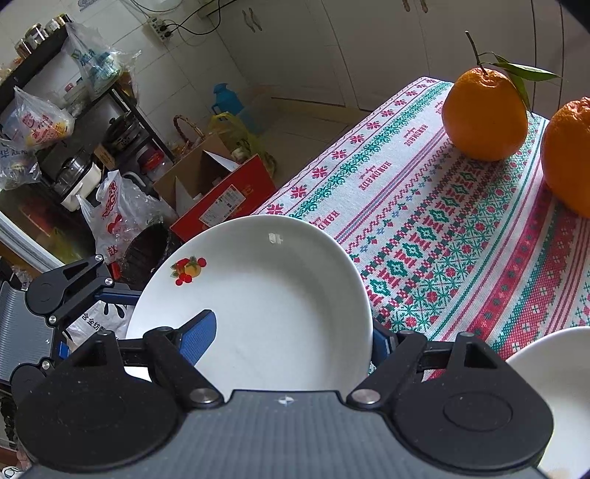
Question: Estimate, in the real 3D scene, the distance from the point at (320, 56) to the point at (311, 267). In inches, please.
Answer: 46.5 in

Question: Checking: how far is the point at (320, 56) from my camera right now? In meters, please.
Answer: 0.955 m

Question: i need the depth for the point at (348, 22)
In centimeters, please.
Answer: 70.7 cm

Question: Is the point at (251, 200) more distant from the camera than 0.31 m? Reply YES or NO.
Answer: YES

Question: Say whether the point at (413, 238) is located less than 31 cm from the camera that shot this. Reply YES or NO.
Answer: YES

